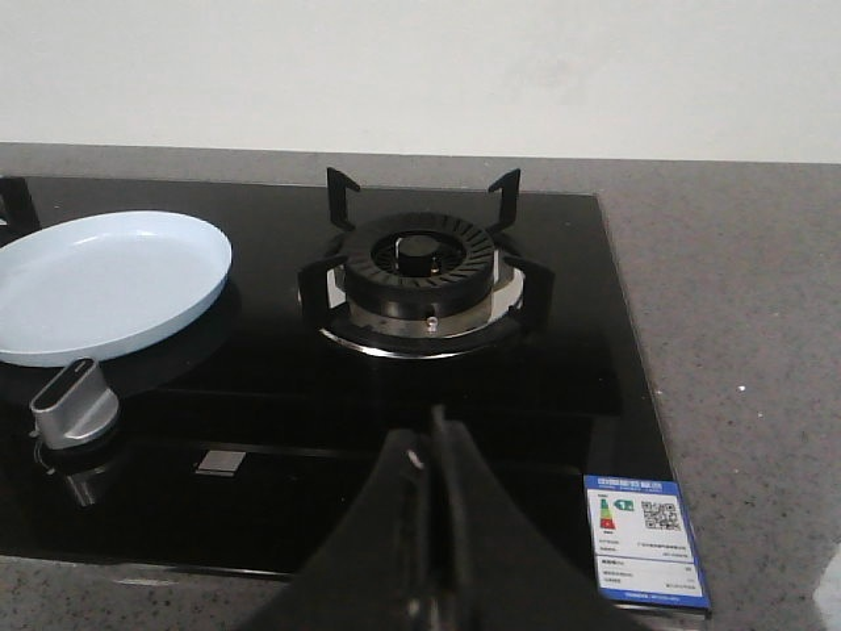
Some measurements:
deeper object, the blue label at pixel 640,519 vs the pale blue plate at pixel 104,284: the pale blue plate
the blue label at pixel 640,519_width: 48 mm
